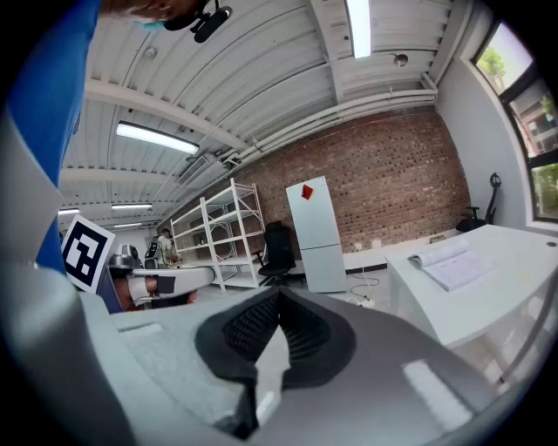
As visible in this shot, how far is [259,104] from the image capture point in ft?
5.191

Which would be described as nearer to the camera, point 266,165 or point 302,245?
point 302,245

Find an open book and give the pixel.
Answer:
[452, 263]

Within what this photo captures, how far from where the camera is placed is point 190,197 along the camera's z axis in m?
3.797

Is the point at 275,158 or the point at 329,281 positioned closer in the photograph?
the point at 329,281

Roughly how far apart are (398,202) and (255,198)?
256.1 cm

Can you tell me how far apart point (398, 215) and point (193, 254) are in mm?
5602

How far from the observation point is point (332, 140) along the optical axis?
6.382 ft

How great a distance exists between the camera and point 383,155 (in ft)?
5.325

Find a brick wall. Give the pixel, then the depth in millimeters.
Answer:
[392, 187], 1627 millimeters

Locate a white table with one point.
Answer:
(500, 297)

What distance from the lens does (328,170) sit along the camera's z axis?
2046 mm

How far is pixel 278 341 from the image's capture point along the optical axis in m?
1.015

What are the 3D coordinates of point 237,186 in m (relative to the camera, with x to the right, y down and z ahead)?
(-0.740, -0.653, 2.215)

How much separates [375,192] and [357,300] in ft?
5.213

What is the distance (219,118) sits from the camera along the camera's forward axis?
1.651 metres

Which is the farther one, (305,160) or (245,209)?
(245,209)

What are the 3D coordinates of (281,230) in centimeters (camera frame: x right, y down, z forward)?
(2.8, 11.4, 225.8)

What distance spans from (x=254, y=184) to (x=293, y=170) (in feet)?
2.831

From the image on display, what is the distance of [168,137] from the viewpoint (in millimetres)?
1273
